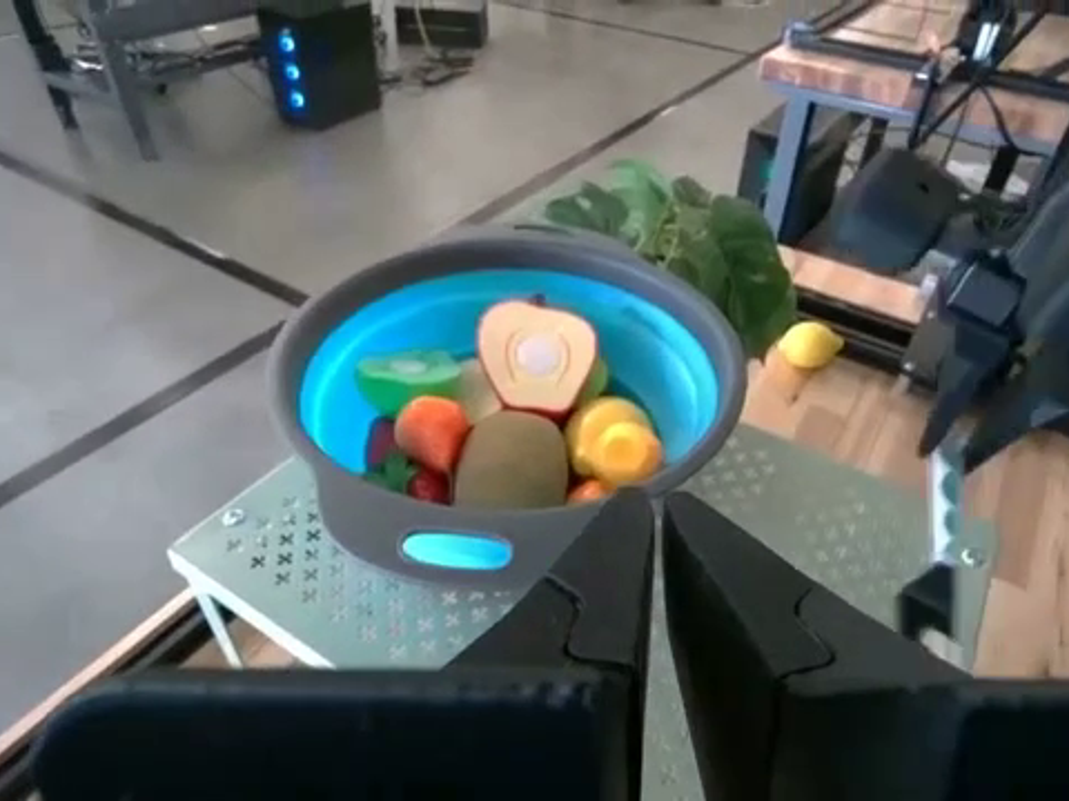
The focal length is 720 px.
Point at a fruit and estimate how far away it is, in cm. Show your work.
Position in the image: (430, 426)
Endpoints: (397, 416), (461, 442)
Size in pixels = √((461 − 397)² + (442 − 416)²) = 69 px
True size ≈ 2.9 cm
Depth = focal length × true size ÷ size in pixels = 720 × 2.9 ÷ 69 = 30.3 cm
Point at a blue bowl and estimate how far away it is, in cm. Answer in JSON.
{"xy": [410, 303], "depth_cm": 36.3}
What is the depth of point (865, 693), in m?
0.04
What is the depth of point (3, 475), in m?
1.66
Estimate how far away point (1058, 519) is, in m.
0.56
